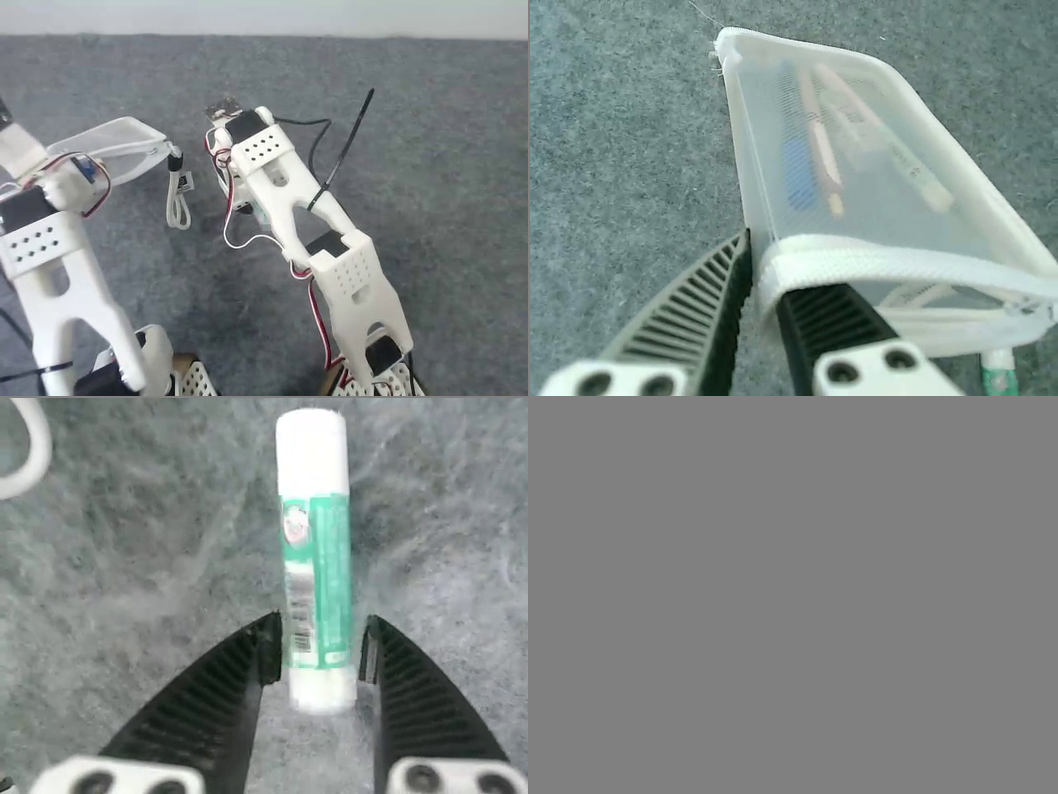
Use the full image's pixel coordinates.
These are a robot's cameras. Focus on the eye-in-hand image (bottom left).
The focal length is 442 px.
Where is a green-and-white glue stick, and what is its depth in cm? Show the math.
Position in the image: (315, 540)
Edges: (310, 407), (323, 712)
Size in pixels = sqrt((323 - 310)^2 + (712 - 407)^2) = 305 px
Physical size: about 8.3 cm
Depth = focal length * physical size / size in pixels = 442 * 8.3 / 305 = 12.0 cm
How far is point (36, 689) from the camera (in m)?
0.181
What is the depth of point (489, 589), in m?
0.155
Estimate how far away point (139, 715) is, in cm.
8.9
